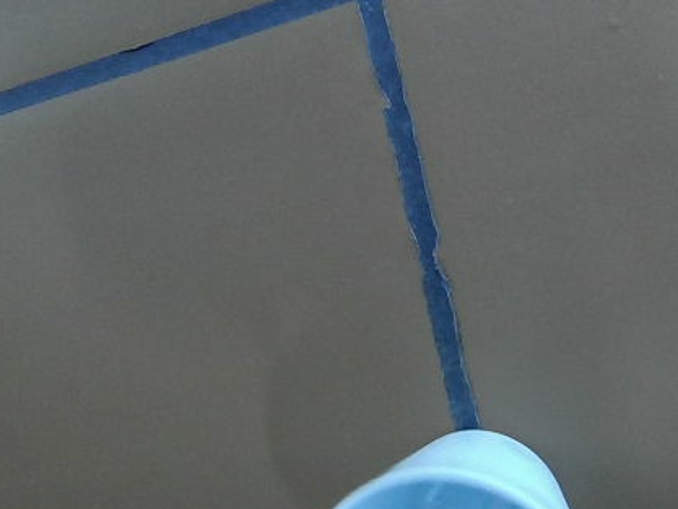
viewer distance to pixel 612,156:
9.8 inches
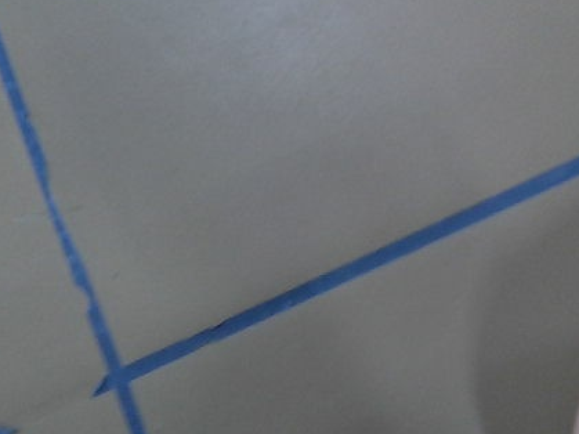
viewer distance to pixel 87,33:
16.3 inches
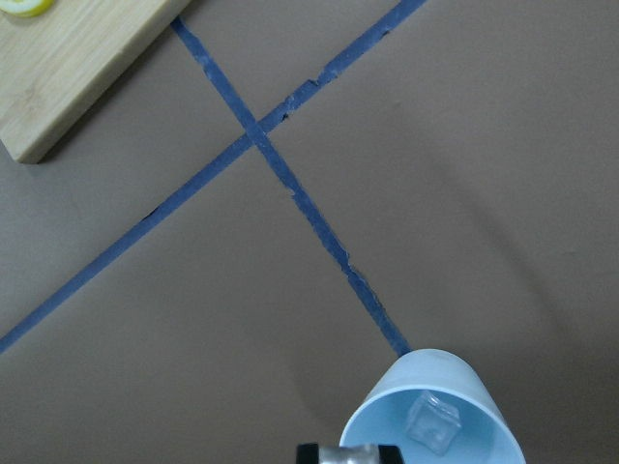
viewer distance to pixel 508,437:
7.4 inches
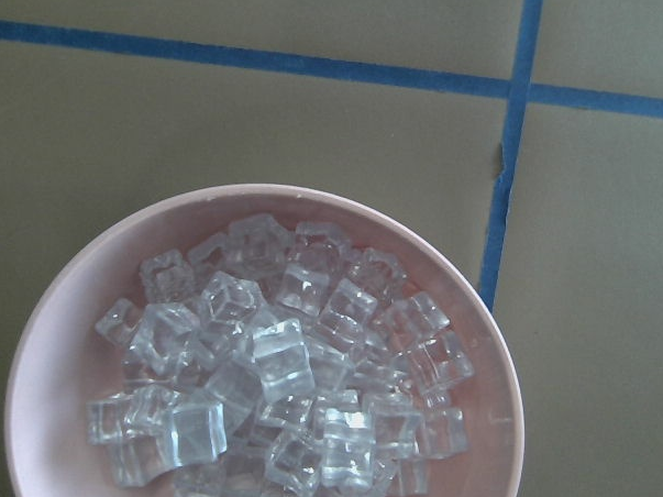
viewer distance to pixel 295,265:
9.2 inches
